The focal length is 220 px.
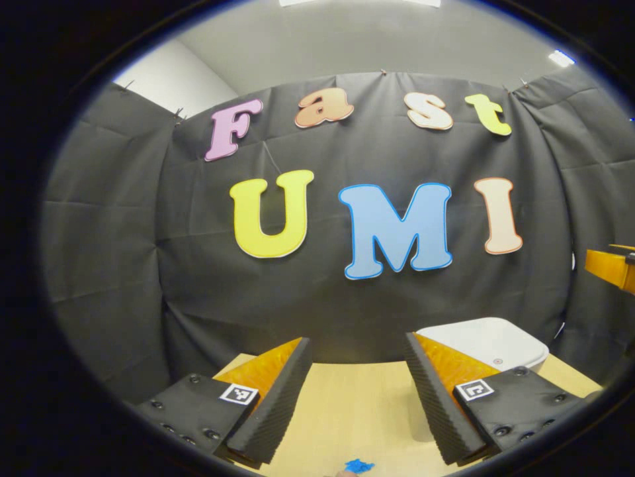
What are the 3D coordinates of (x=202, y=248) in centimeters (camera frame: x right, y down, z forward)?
(-41.6, 3.5, 68.3)

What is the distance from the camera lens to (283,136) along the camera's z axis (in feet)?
2.17

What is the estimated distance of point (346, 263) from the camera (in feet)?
2.01

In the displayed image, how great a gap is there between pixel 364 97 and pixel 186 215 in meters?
0.84

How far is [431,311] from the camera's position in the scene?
22.10 inches

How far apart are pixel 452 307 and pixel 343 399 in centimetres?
47.4

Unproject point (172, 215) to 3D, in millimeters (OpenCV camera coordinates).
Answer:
(-595, -106, 708)

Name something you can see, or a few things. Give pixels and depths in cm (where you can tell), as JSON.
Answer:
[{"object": "light wooden table", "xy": [361, 404], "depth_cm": 39.6}, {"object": "closed white bin", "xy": [493, 341]}, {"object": "black cloth wall", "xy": [361, 311], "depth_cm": 59.4}]

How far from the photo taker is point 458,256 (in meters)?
0.56

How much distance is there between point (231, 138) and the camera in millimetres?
721

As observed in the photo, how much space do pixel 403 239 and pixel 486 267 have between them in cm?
33.7

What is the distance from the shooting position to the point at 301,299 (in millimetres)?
623

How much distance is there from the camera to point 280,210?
0.67m

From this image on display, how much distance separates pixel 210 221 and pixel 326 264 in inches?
17.59

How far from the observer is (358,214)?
59.1 cm
